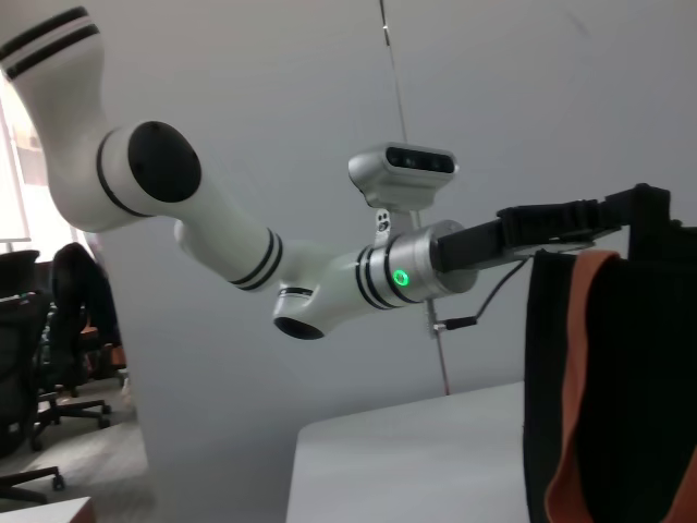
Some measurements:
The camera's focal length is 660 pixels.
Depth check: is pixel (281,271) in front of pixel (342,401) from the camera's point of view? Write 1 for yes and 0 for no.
1

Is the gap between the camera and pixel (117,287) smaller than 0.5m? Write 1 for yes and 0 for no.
0

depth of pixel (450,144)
approx. 0.815m

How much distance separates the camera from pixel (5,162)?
approx. 4.094m

